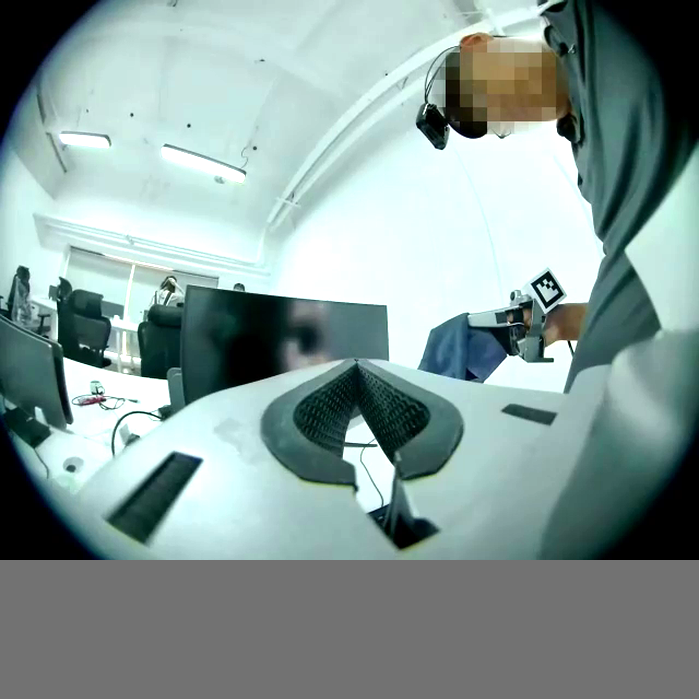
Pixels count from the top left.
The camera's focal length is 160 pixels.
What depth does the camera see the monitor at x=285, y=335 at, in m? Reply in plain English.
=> 0.35 metres.
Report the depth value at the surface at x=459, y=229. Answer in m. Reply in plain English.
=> Roughly 0.78 metres.
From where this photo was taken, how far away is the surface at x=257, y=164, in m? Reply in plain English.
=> 1.98 metres, roughly.
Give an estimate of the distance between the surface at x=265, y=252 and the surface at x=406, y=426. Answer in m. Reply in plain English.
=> About 3.32 metres apart.
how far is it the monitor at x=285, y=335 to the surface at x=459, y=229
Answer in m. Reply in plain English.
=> About 0.94 metres, straight-line.
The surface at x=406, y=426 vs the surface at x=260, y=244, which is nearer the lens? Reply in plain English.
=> Going with the surface at x=406, y=426.
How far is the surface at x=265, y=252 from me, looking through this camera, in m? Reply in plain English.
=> About 2.88 metres from the camera.
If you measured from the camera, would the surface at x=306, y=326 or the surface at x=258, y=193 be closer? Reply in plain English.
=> The surface at x=306, y=326 is closer to the camera.
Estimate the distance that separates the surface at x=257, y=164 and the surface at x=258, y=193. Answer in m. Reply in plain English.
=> Looks like 0.62 metres.
